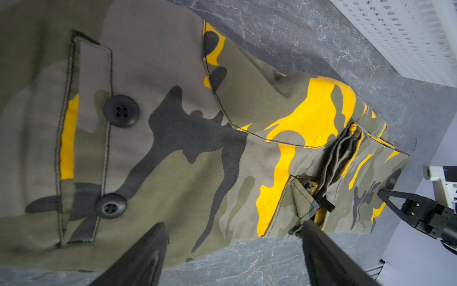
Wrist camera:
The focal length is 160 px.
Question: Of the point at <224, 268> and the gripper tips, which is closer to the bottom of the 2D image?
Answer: The point at <224, 268>.

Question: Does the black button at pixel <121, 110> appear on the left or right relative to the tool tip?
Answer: Left!

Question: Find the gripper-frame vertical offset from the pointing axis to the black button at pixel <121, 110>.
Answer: Up: 5.8 centimetres.

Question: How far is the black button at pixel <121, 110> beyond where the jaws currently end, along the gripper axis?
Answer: About 3.9 centimetres.

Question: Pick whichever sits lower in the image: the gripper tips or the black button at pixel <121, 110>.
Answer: The gripper tips.

